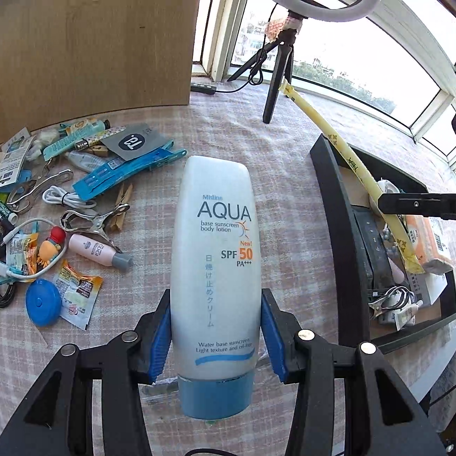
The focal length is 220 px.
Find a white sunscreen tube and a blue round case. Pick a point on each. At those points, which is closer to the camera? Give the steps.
White sunscreen tube: at (216, 266), depth ≈ 9.5 cm
Blue round case: at (44, 307), depth ≈ 15.6 cm
Depths: 9.5 < 15.6
Answer: white sunscreen tube
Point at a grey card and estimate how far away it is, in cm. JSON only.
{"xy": [132, 140], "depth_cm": 26.1}
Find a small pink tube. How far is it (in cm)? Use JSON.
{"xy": [99, 251], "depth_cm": 18.7}
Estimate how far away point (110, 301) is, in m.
0.188
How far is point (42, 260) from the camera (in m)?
0.176
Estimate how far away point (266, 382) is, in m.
0.179
